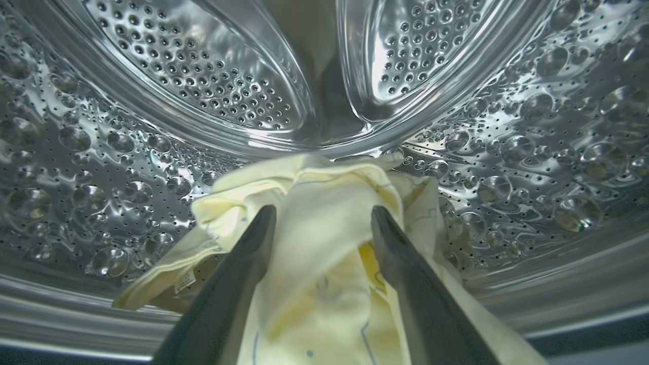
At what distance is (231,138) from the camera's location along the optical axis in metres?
0.333

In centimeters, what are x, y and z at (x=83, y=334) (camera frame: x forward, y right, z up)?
(11.6, -11.9, -7.0)

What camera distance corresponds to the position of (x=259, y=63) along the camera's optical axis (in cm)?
28.9

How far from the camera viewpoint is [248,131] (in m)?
0.335

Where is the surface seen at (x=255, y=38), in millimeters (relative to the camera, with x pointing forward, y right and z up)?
(269, -74, 171)

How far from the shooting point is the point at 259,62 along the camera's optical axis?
0.288 meters

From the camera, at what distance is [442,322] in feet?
0.193

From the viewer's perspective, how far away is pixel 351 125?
33.3 centimetres

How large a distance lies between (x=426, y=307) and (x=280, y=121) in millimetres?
309

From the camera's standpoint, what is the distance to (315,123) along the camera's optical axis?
333 millimetres

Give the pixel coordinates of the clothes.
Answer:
[314,253]

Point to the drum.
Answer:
[102,152]

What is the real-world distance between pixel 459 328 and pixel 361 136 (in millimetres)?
302

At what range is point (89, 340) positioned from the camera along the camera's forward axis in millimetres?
115
